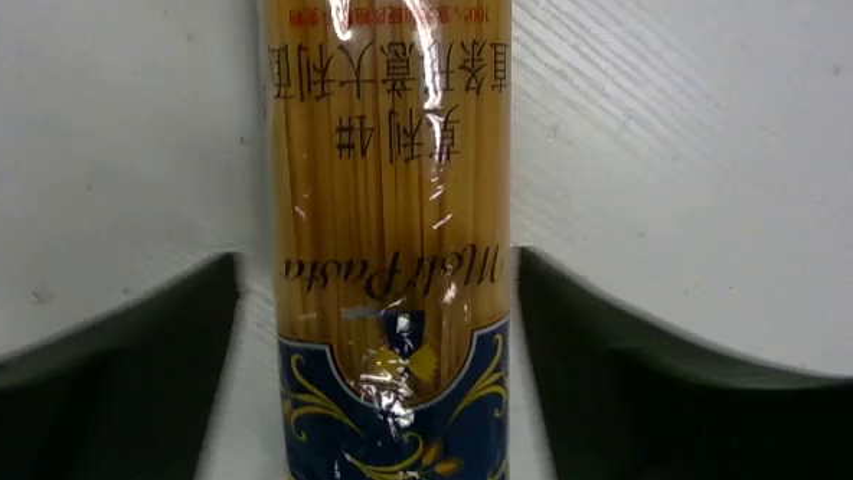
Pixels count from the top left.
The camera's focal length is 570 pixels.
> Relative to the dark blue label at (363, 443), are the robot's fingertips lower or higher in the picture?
Higher
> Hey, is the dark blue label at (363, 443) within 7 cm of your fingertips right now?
Yes
